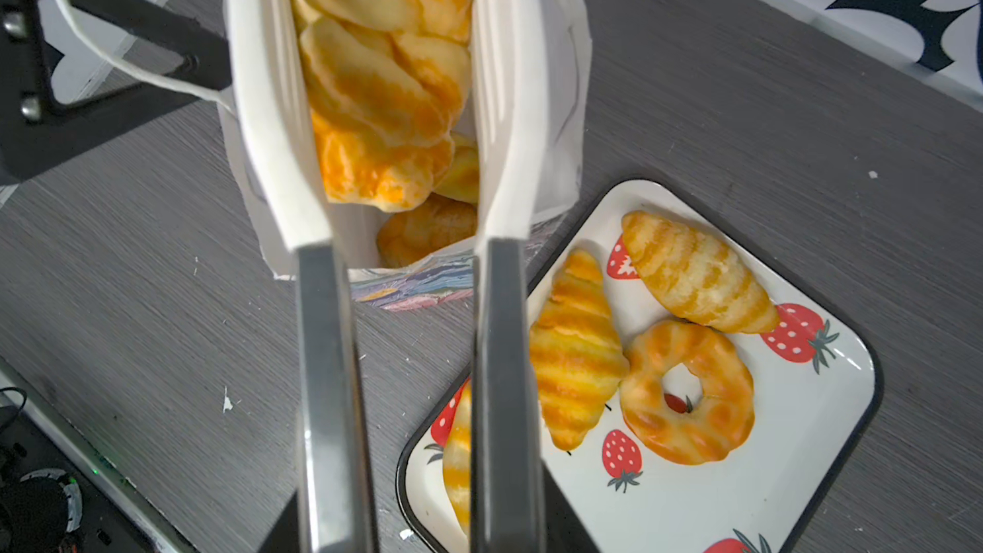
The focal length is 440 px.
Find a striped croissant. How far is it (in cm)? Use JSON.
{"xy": [693, 271], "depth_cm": 35.8}
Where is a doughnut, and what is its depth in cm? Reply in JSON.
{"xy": [697, 436], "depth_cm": 35.2}
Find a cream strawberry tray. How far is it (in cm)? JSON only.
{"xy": [693, 530], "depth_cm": 35.8}
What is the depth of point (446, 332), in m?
0.409
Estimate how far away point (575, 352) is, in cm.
34.8
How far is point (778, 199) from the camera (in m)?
0.414
